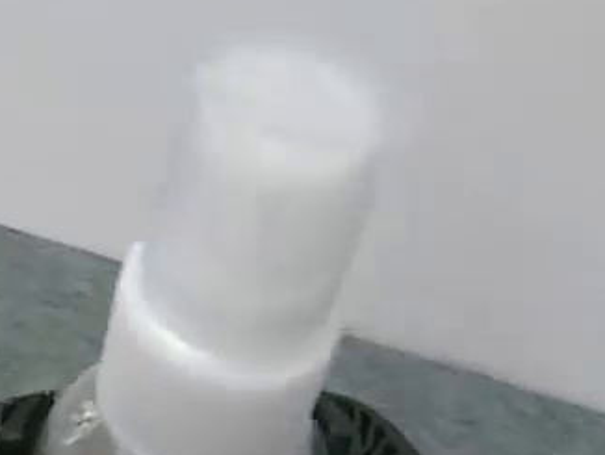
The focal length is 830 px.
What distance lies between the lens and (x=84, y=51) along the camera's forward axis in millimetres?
480

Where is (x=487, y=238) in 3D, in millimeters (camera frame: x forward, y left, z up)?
(525, -112, -7)

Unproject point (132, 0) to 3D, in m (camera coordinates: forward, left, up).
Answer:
(0.454, 0.093, 0.124)

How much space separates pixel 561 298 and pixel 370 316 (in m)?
0.120

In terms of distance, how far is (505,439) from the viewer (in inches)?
20.64

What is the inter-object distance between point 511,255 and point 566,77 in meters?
0.123

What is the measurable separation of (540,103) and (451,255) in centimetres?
11.5

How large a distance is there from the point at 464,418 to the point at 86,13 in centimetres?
33.2

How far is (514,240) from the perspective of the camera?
0.524 meters

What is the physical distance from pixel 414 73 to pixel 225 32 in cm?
10.5

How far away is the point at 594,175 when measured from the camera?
0.487 meters

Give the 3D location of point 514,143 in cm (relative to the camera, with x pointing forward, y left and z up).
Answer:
(48.2, -11.7, 4.6)

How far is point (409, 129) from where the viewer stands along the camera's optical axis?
486 mm

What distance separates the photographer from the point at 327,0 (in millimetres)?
441

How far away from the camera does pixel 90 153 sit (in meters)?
0.530

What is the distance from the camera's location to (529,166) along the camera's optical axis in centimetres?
49.0

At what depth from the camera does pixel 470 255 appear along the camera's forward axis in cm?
53.3

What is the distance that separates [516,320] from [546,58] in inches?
7.29
